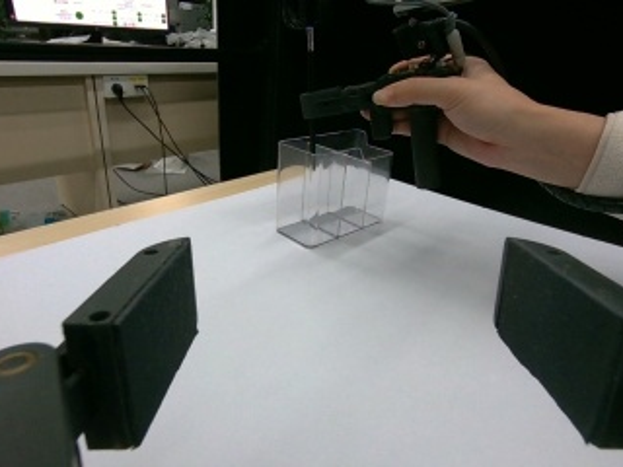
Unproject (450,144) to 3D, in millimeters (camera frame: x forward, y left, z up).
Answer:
(393, -130, 83)

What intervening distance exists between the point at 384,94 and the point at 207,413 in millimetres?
276

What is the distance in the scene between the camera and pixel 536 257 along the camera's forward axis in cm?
8.8

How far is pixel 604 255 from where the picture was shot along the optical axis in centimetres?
48.3

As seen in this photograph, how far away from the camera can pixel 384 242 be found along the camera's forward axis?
473 mm

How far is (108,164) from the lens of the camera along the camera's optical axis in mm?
1593

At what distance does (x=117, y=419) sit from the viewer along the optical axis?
2.67 inches

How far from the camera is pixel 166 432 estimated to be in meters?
0.234

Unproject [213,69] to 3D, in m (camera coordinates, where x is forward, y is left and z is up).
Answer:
(1.679, 0.391, 0.654)

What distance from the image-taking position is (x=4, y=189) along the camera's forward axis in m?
1.908

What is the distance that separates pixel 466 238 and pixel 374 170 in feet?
0.449

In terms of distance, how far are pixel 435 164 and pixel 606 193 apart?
140mm

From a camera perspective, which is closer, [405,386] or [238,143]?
[405,386]

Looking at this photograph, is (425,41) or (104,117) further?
(104,117)

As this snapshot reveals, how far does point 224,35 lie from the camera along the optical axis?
1348 mm

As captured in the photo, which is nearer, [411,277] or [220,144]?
[411,277]

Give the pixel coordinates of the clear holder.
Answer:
(335, 185)

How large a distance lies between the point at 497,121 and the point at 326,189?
0.561ft
